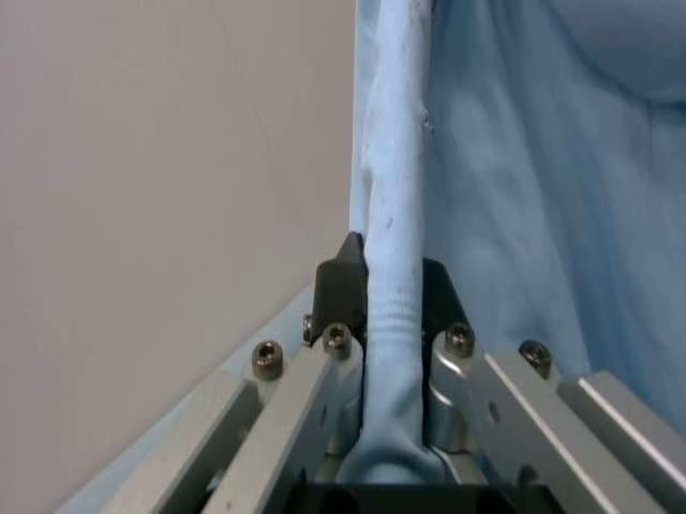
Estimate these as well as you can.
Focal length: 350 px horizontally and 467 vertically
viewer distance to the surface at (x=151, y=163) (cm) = 57
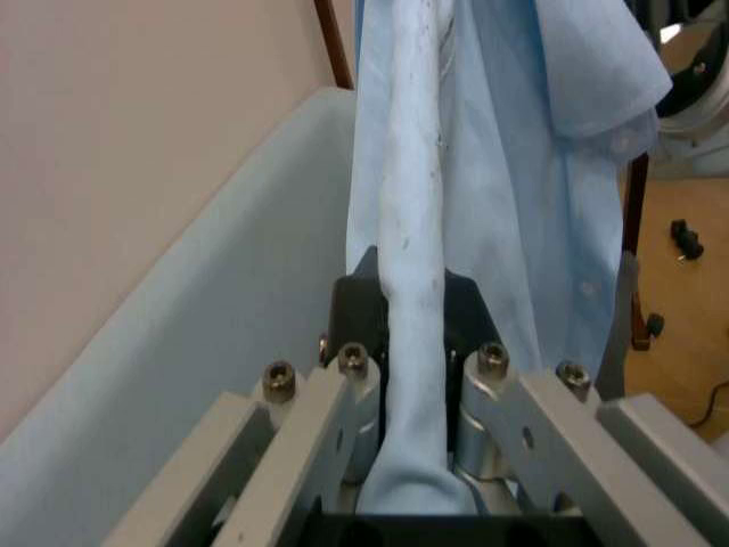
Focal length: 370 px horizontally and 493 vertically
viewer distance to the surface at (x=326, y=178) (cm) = 97
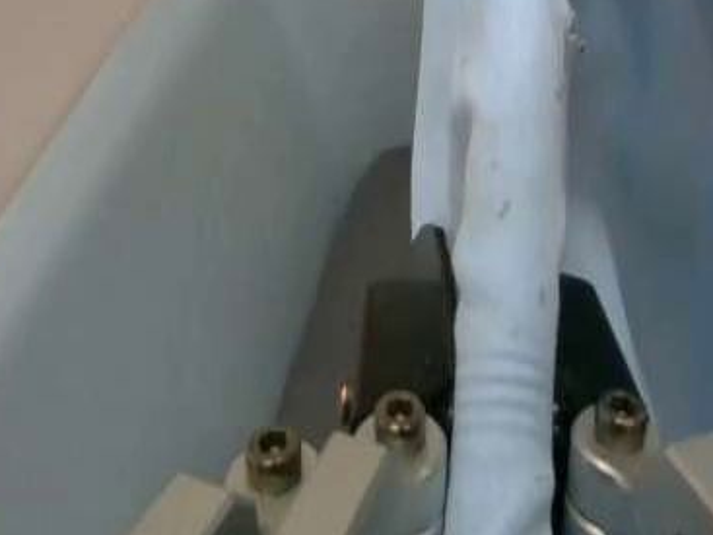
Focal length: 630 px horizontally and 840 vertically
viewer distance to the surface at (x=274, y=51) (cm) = 101
